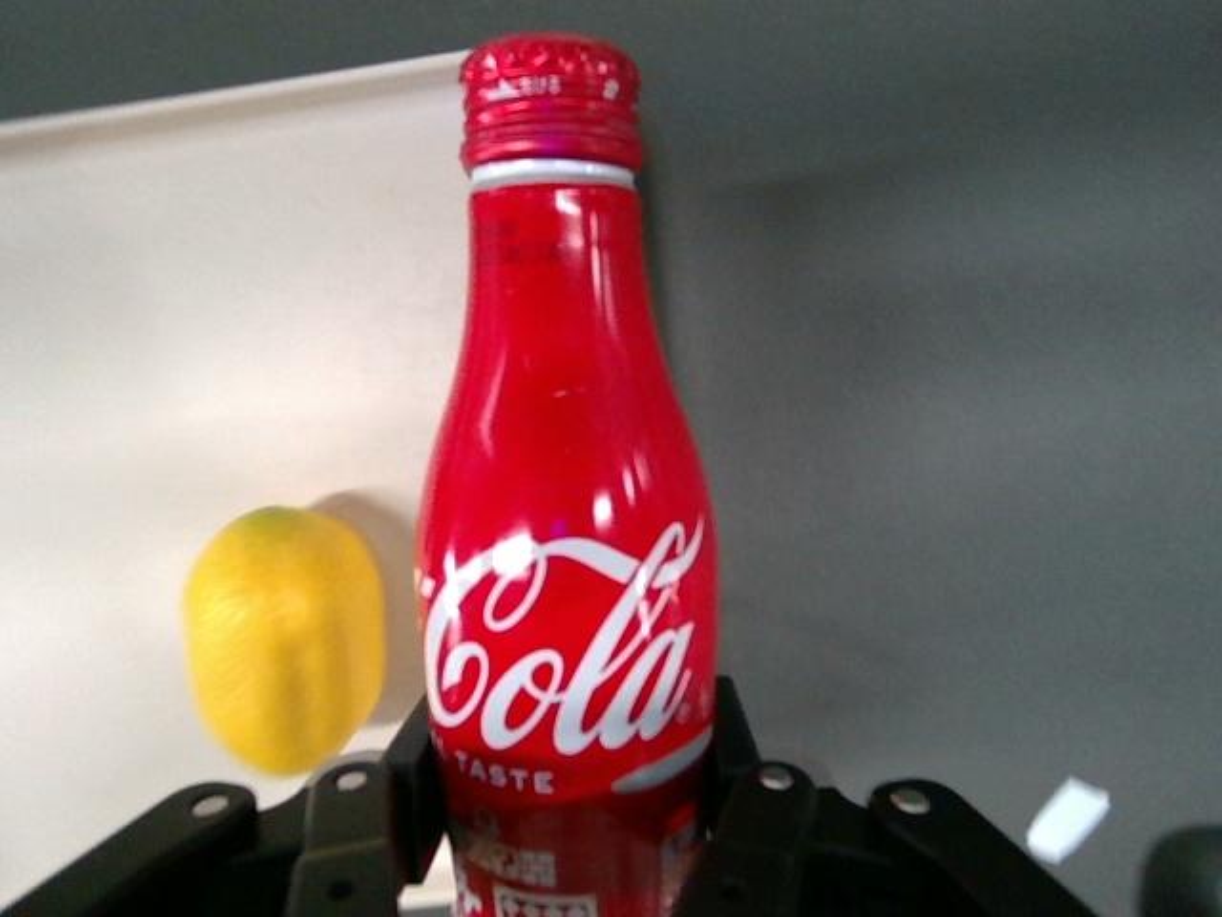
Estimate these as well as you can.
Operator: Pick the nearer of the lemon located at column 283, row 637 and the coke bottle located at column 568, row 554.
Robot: the coke bottle
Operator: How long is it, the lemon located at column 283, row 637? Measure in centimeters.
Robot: 7.7 cm
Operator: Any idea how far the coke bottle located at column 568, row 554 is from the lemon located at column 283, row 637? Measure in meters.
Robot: 0.125 m
